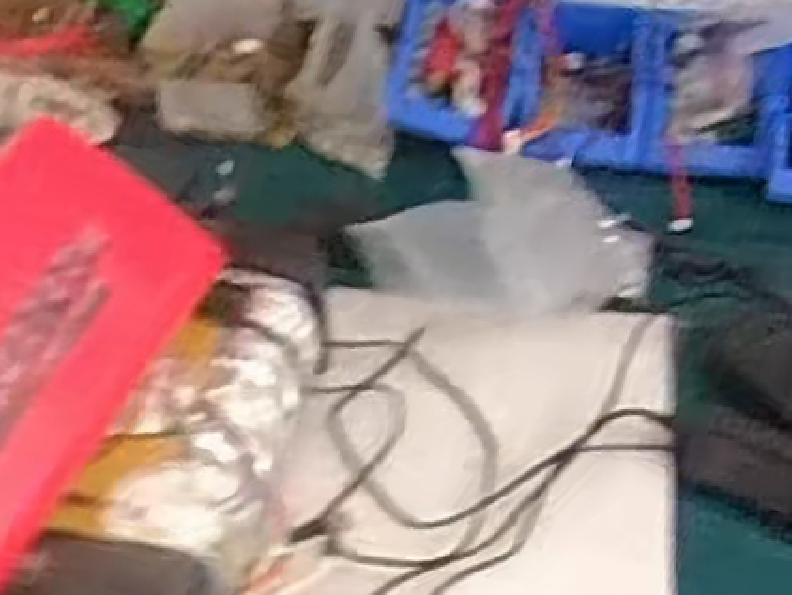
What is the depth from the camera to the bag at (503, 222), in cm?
110.4
